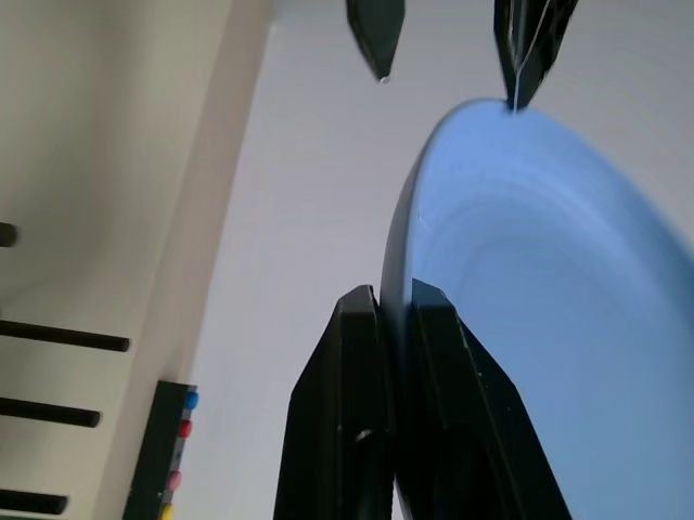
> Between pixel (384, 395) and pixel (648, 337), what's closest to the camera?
pixel (384, 395)
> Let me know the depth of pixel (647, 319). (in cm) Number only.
18.3
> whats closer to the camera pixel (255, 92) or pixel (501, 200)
pixel (501, 200)
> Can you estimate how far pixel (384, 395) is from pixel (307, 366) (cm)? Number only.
1.4
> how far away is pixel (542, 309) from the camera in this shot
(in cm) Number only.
15.2
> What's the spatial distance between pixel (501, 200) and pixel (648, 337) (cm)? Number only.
8.9
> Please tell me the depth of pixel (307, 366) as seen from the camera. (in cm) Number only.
6.9
